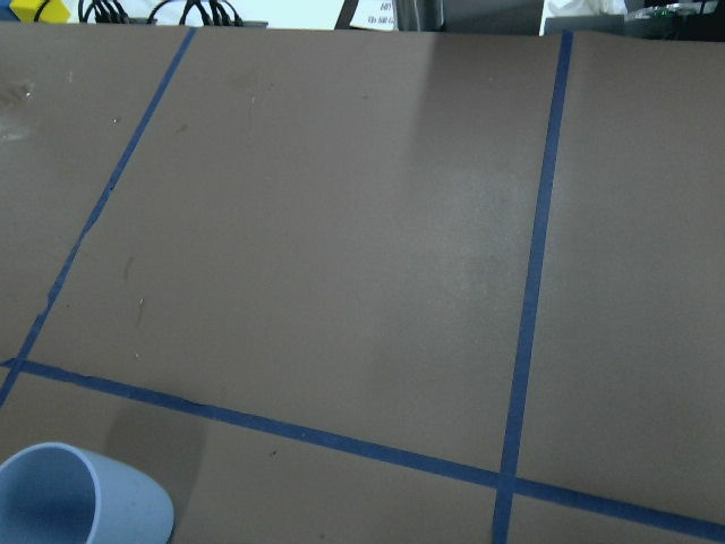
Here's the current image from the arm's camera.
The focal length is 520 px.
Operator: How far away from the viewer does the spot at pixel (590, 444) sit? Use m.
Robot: 0.339 meters
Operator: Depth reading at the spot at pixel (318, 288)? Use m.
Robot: 0.422 meters
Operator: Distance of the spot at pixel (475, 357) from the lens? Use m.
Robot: 0.376 meters
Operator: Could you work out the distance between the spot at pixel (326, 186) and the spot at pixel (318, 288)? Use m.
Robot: 0.098 meters
